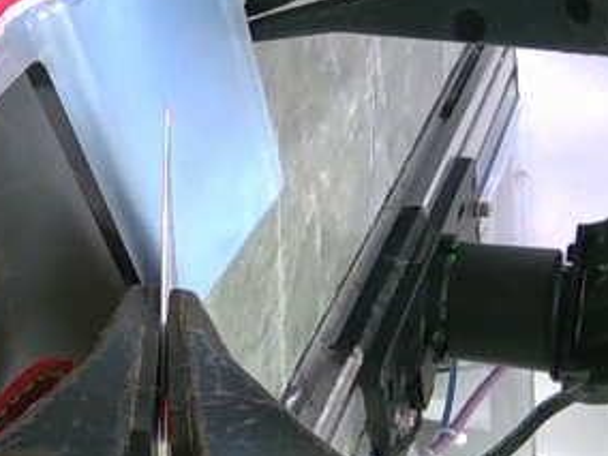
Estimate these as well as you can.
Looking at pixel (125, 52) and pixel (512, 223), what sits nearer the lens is pixel (125, 52).
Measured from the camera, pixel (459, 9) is 0.190 meters away.
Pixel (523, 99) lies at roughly 0.711 meters from the camera.
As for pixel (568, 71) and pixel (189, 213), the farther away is pixel (568, 71).
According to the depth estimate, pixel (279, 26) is 0.227 meters from the camera.
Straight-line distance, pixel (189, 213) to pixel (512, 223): 0.532 meters.
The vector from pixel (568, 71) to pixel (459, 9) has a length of 0.528 meters.
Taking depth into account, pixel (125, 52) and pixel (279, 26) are 0.056 meters apart.
